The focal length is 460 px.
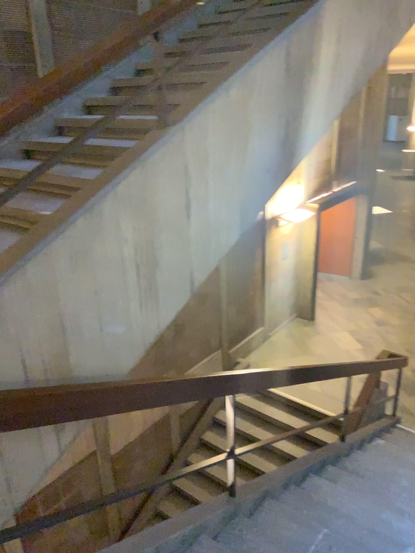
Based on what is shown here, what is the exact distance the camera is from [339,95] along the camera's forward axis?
327 centimetres

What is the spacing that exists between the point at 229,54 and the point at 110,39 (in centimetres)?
270

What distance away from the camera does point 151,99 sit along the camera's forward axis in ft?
11.6

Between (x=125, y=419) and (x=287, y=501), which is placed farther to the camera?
(x=287, y=501)

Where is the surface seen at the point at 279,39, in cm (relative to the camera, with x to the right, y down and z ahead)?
(40, -127, 252)

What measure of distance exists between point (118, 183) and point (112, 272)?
1.15 ft

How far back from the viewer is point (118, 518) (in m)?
2.05

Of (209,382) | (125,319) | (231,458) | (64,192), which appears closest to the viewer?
(125,319)

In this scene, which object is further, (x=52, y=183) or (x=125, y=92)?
(x=125, y=92)

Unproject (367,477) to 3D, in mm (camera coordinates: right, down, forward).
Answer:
(1321, 1701, 3771)

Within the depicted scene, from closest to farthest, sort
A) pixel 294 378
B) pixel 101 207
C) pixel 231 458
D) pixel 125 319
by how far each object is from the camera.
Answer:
pixel 101 207 < pixel 125 319 < pixel 231 458 < pixel 294 378

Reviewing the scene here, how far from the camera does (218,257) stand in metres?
2.44

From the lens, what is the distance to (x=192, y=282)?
7.60 feet

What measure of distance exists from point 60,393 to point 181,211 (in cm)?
97

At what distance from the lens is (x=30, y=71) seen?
3.80m

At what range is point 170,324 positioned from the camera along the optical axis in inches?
88.9

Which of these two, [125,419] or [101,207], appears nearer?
[101,207]

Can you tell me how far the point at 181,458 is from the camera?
7.45 ft

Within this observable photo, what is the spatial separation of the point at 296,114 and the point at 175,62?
69.4 inches

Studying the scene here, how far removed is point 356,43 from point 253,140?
4.36ft

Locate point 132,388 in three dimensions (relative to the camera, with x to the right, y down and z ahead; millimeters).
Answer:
(-293, 465, 1801)

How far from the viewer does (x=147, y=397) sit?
6.11ft

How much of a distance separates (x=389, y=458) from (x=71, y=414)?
12.5 ft
